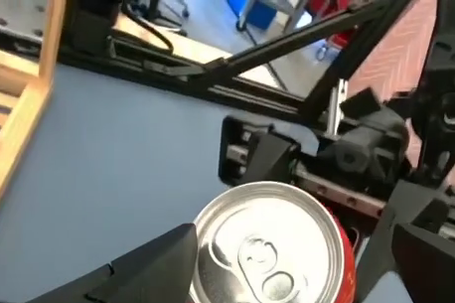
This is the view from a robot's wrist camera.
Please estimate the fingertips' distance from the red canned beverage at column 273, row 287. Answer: 0.7 inches
